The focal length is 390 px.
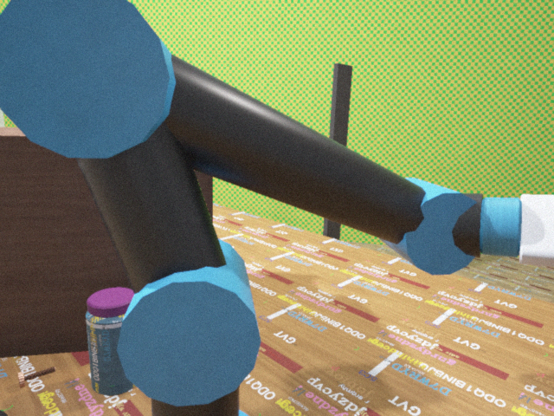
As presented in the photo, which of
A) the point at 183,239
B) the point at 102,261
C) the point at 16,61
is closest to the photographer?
the point at 16,61

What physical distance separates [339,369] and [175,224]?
1.275ft

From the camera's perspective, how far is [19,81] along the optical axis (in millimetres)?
233

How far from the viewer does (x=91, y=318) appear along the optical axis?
470 mm

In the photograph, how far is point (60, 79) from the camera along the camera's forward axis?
0.236 meters

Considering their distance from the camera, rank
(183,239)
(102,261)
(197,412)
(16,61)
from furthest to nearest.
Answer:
1. (102,261)
2. (197,412)
3. (183,239)
4. (16,61)

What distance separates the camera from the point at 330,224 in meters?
2.446

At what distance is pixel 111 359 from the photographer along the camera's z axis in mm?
475

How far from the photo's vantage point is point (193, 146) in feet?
0.994

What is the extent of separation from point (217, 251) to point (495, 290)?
0.758 metres

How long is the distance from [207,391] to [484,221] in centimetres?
35.5

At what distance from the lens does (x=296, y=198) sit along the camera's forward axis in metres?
0.373

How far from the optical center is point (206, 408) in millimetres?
324

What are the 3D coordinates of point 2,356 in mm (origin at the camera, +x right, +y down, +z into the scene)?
(-395, 213, 560)

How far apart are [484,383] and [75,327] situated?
1.931ft

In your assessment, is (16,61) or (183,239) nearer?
(16,61)

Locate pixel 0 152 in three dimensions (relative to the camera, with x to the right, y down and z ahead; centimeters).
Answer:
(-35.5, -7.2, 50.0)

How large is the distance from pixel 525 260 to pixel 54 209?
1.934 ft

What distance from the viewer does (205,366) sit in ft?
0.968

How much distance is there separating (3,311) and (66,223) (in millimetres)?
156

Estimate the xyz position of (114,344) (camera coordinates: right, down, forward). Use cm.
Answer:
(-19.7, 16.5, 47.2)
